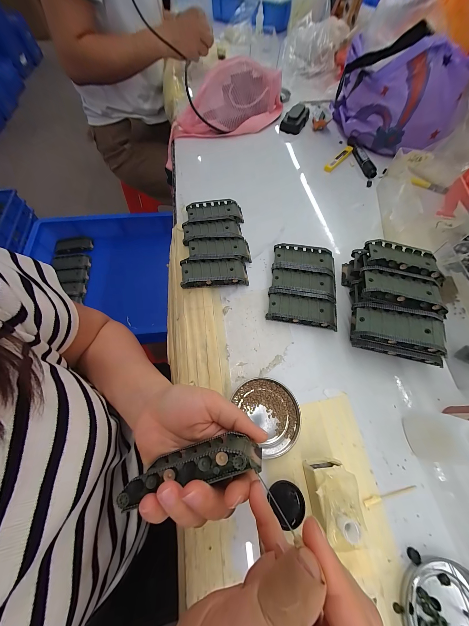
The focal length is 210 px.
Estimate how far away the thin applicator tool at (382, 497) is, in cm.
21.3
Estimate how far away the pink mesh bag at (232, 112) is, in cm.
49.8
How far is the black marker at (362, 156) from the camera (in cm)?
47.2
